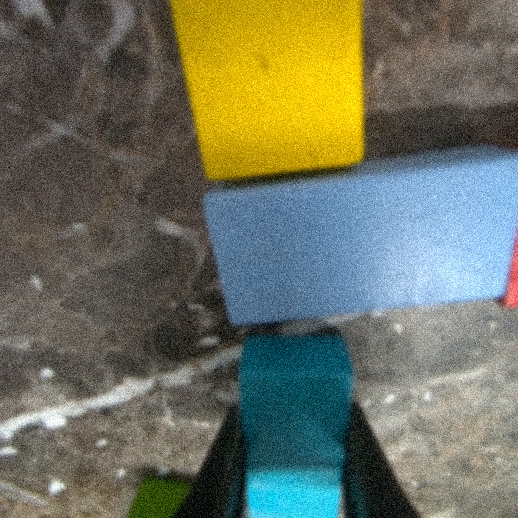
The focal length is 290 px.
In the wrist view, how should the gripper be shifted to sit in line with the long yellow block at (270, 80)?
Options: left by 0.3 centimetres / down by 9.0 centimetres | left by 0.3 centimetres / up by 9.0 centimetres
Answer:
left by 0.3 centimetres / up by 9.0 centimetres
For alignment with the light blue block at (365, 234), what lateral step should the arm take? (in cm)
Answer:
Right by 1.5 centimetres.
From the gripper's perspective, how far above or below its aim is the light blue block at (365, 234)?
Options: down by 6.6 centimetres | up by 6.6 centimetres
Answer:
up by 6.6 centimetres
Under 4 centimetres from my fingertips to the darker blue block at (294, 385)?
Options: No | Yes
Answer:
Yes
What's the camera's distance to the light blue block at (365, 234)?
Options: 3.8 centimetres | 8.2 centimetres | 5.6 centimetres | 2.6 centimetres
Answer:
5.6 centimetres
